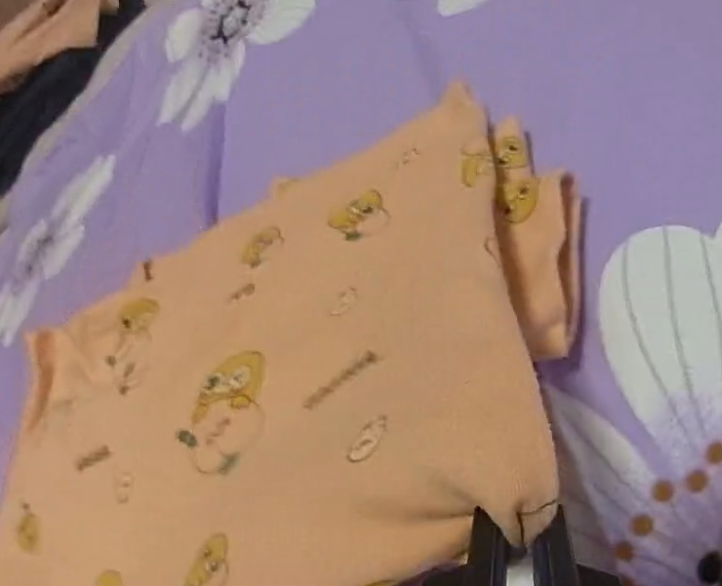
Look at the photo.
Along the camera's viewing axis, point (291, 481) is 7.4 in out.
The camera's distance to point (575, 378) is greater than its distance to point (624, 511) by 1.3 in.
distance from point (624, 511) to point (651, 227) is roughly 3.9 in
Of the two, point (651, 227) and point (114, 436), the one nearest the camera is point (651, 227).
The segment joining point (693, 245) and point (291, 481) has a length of 6.0 in.
